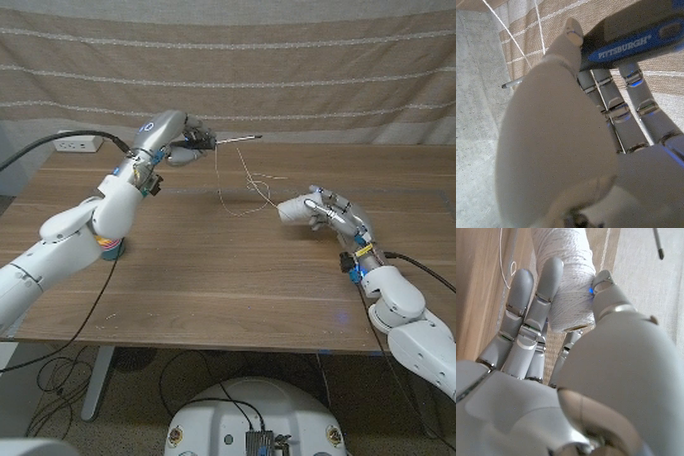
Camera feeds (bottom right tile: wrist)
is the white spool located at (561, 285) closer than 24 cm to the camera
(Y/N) Y.
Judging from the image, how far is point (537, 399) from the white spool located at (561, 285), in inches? 3.2
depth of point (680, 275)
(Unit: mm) 742
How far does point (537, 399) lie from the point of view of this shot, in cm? 6.5
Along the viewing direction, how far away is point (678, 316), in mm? 723
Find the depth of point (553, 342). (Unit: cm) 56.6
